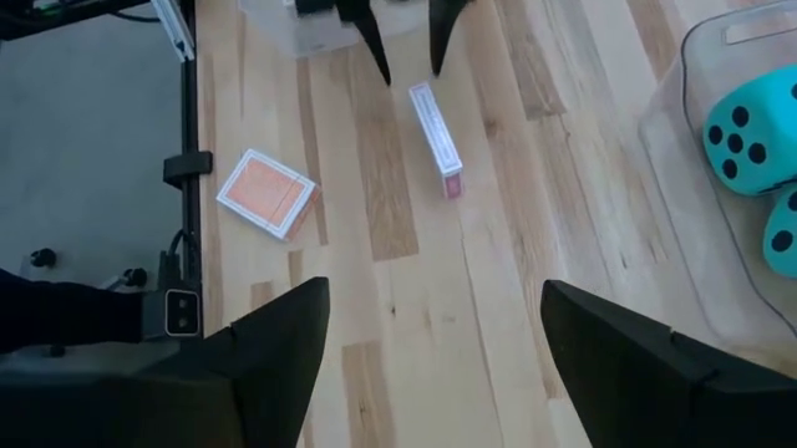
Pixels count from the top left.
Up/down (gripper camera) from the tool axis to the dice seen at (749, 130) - Up
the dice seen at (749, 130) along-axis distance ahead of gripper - 228 millimetres
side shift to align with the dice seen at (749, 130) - Right: 265 millimetres
